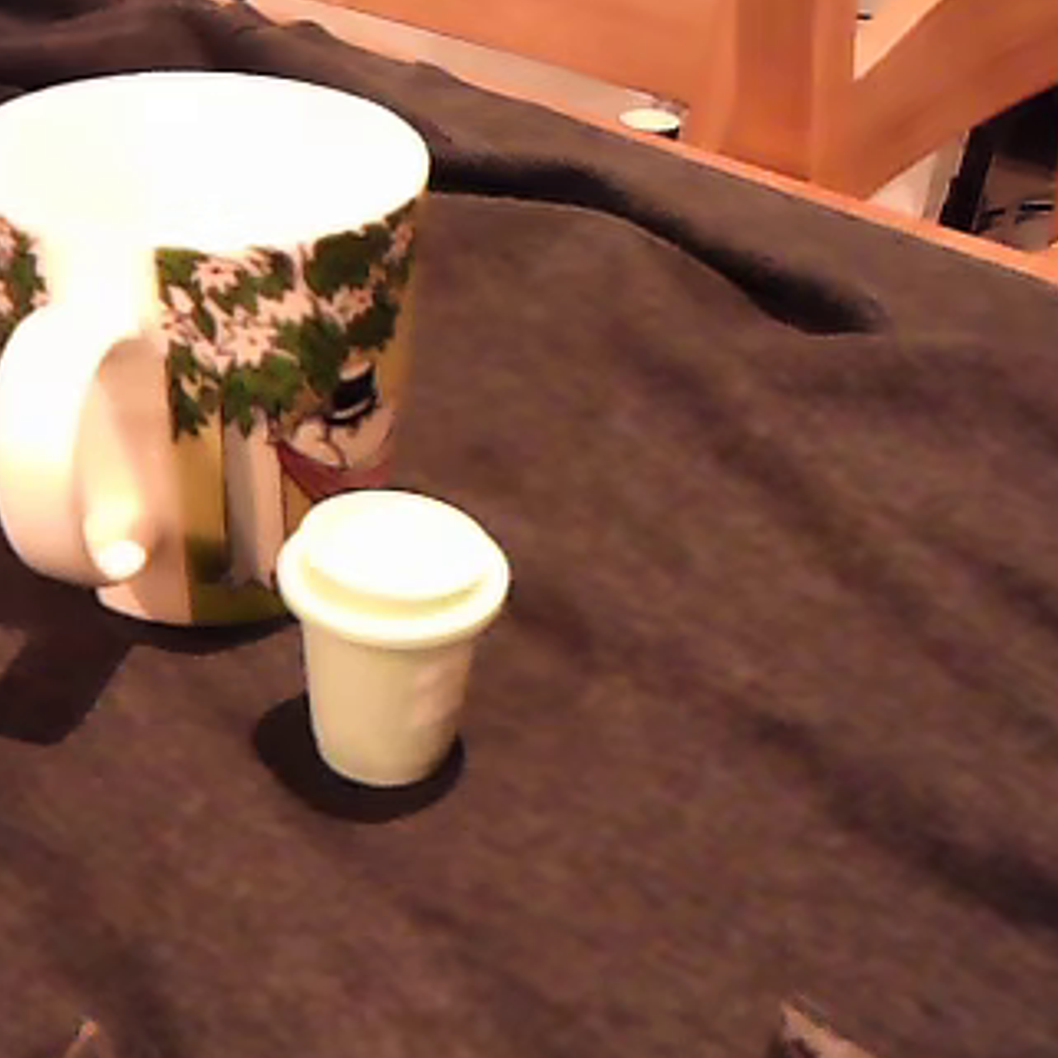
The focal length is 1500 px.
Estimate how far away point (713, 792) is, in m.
0.259
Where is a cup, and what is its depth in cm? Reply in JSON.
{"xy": [397, 578], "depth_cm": 23.5}
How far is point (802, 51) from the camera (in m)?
0.526
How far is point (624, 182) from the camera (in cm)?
44.3
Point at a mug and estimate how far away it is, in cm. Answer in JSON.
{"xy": [176, 298], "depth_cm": 24.5}
